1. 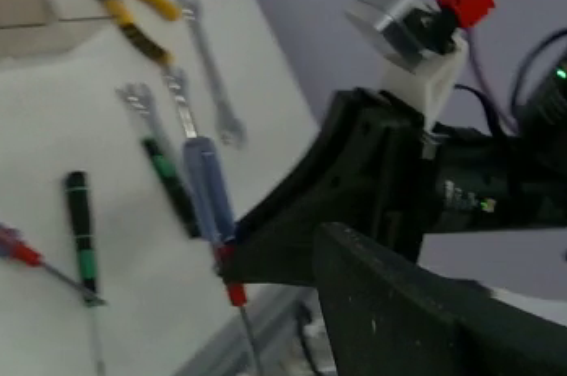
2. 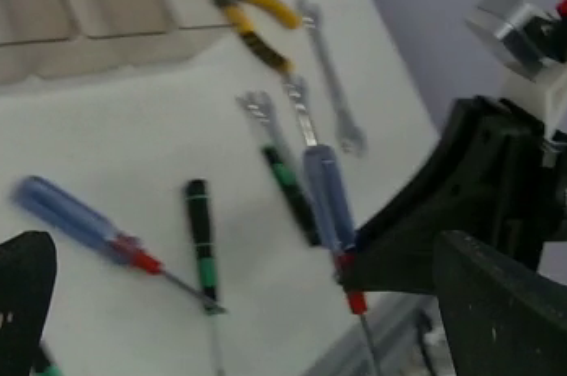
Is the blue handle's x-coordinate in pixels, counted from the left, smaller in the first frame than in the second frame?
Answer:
yes
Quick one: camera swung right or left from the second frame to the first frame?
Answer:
right
